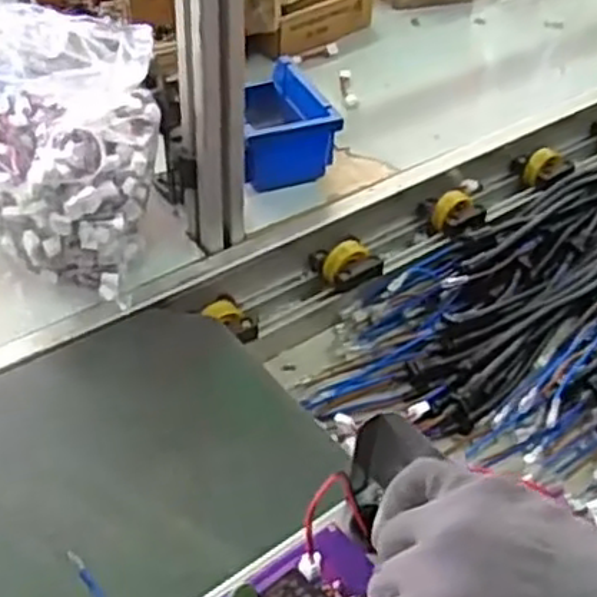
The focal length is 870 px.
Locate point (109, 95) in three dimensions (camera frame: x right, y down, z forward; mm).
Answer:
(-149, -161, 693)

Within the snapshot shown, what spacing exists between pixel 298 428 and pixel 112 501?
0.138m

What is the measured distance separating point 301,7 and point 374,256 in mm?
368

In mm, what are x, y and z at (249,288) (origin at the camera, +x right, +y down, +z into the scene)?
(-46, -10, 828)

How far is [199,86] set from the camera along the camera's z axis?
2.218 feet

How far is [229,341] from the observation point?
71.5 centimetres

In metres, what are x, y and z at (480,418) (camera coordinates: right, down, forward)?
(0.160, 0.106, 0.757)

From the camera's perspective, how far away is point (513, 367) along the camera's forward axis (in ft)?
2.626

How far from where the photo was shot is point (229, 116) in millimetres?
704

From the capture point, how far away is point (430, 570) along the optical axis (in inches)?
12.59

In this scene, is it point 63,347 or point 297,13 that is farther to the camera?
point 297,13

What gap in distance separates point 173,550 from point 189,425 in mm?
109

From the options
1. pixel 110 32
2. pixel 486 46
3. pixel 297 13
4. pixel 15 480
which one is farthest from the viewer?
pixel 486 46

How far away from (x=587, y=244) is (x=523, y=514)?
0.619 meters

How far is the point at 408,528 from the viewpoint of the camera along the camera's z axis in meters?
0.337

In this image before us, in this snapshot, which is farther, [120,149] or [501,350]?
[501,350]

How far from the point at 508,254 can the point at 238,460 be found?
1.266 ft

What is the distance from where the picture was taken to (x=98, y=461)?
62.8 cm

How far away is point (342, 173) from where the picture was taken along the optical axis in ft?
2.903

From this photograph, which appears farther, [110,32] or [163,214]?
[163,214]

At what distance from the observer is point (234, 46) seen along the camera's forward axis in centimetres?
66.7

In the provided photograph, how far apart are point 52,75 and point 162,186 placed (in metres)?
0.158

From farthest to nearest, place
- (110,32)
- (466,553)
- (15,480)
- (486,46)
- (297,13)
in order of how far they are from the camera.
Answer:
(486,46), (297,13), (110,32), (15,480), (466,553)
